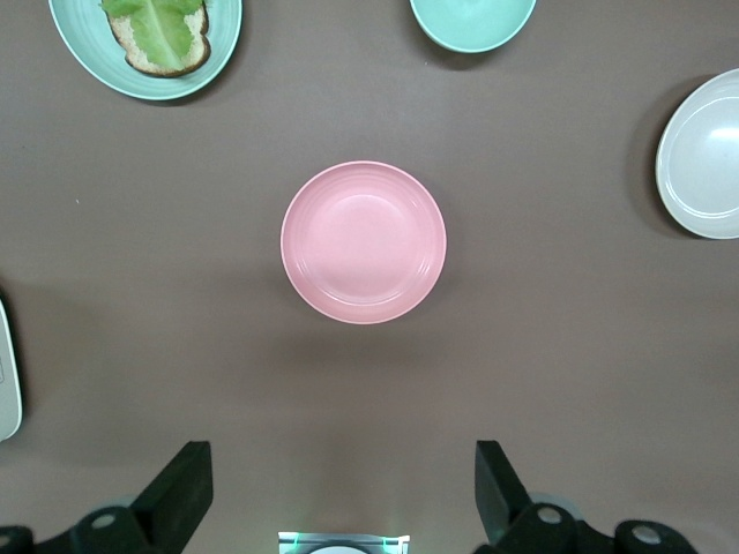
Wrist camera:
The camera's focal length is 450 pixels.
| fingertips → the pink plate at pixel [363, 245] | 40.8 cm |
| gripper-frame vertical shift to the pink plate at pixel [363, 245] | up 7.3 cm |
